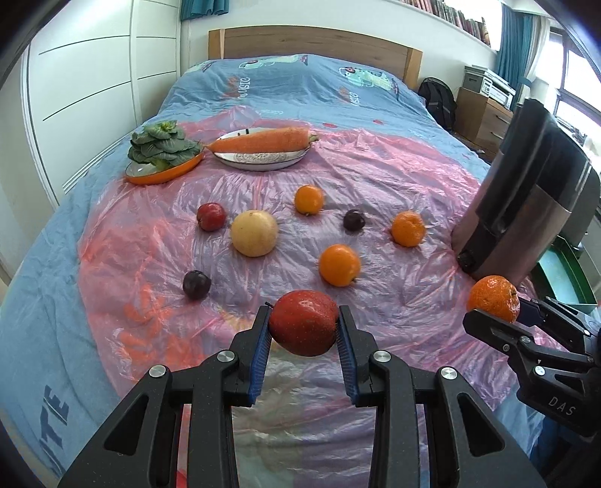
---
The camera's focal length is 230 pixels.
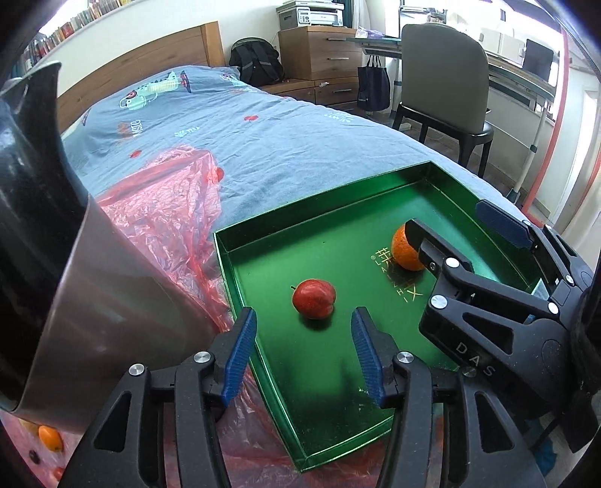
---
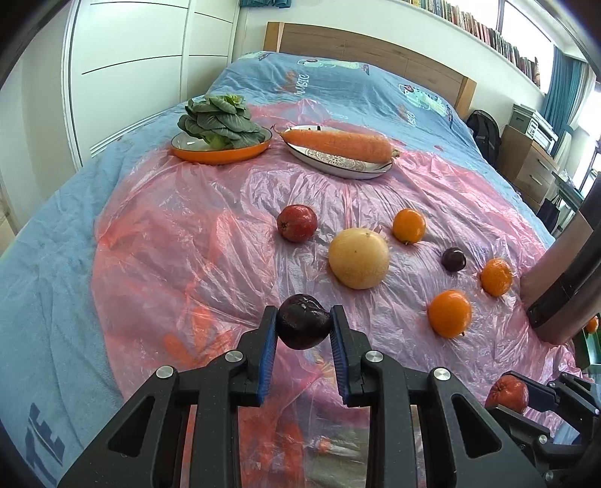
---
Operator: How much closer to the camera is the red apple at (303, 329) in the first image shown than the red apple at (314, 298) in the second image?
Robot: 7.3 cm
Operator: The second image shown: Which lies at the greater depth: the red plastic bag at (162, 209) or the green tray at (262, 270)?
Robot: the red plastic bag
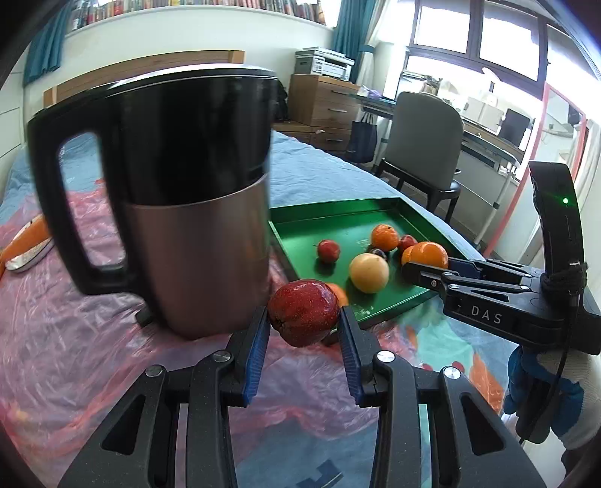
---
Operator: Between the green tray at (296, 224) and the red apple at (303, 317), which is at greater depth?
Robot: the green tray
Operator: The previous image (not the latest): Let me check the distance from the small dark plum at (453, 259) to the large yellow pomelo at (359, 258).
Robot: 12.4 cm
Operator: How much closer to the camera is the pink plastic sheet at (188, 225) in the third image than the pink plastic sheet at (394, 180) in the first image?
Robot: 17.4 cm
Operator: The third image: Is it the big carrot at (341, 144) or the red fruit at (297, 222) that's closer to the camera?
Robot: the red fruit
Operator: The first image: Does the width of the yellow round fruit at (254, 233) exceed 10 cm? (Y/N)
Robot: N
